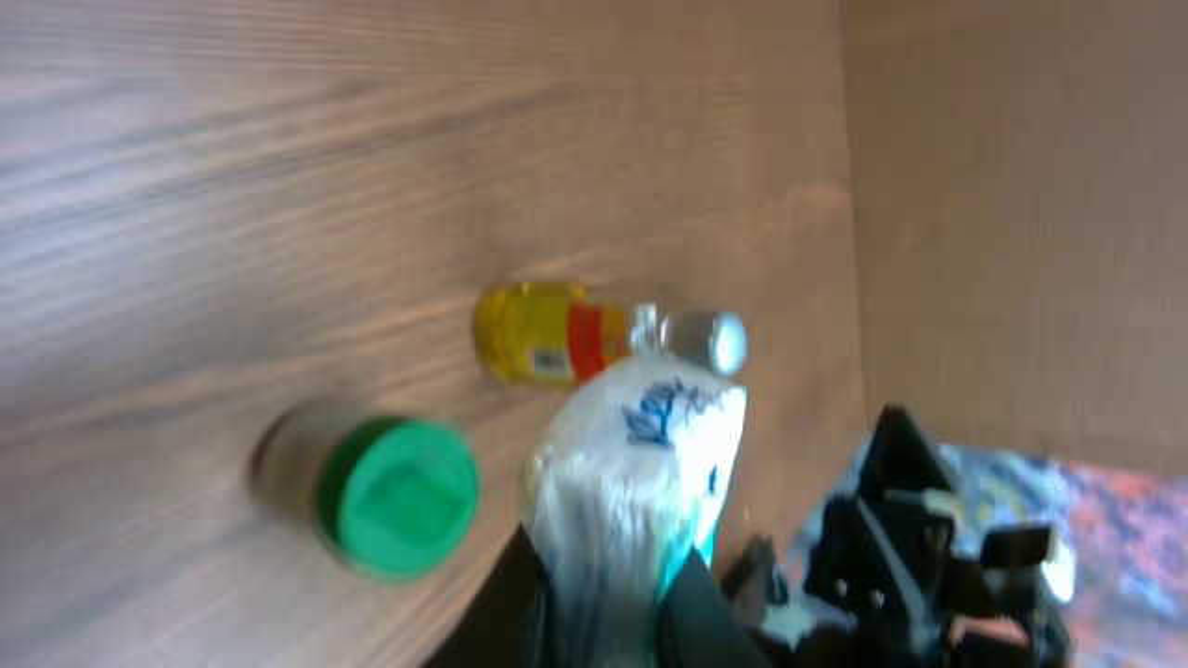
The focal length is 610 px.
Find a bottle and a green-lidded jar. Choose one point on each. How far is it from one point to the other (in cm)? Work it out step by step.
Bottle: at (550, 336), depth ~ 33.4 cm
Green-lidded jar: at (364, 472), depth ~ 23.6 cm
Difference across the image ~ 8.4 cm
Depth difference = 33.4 - 23.6 = 9.8 cm
Straight-line distance = sqrt(difference across the image**2 + depth difference**2) = sqrt(8.4**2 + 9.8**2) = 12.9 cm
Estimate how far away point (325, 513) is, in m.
0.234
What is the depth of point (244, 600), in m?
0.276
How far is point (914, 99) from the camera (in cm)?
81.0
